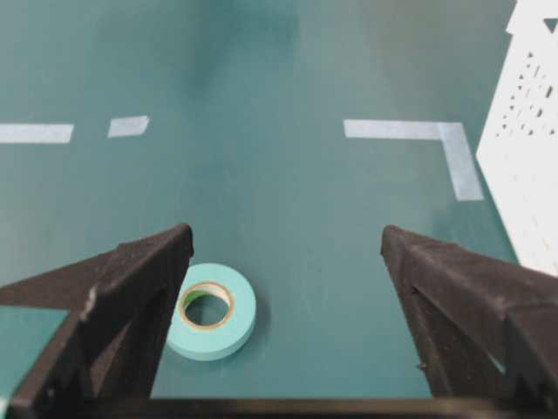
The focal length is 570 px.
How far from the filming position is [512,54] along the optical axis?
322mm

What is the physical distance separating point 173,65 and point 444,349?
0.37m

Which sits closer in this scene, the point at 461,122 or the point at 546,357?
the point at 546,357

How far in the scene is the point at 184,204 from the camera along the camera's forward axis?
1.183ft

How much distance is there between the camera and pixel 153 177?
0.37 m

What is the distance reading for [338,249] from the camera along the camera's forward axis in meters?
0.34

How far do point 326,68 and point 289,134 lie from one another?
0.266 feet

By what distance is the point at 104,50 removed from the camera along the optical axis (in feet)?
1.48

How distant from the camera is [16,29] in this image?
463 millimetres

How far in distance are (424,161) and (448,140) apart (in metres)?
0.03

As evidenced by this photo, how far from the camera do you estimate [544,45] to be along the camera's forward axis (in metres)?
0.28

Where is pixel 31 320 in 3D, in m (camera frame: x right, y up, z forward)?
(-0.037, -0.015, 0.085)

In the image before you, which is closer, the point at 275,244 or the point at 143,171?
the point at 275,244

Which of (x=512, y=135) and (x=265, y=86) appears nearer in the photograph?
(x=512, y=135)

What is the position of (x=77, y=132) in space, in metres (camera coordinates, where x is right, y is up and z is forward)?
(-0.138, 0.060, 0.395)

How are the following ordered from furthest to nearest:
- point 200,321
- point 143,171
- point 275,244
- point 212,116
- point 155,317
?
1. point 212,116
2. point 143,171
3. point 275,244
4. point 200,321
5. point 155,317

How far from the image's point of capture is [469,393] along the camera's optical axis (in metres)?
0.12

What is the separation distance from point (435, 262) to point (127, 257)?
64 mm

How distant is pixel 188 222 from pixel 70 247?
72 mm

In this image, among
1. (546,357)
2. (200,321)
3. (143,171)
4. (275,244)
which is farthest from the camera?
(143,171)

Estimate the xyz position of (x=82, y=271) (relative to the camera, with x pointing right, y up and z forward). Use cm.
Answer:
(-3.7, -1.0, 10.9)

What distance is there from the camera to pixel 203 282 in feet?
1.03

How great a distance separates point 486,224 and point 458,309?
0.898 feet
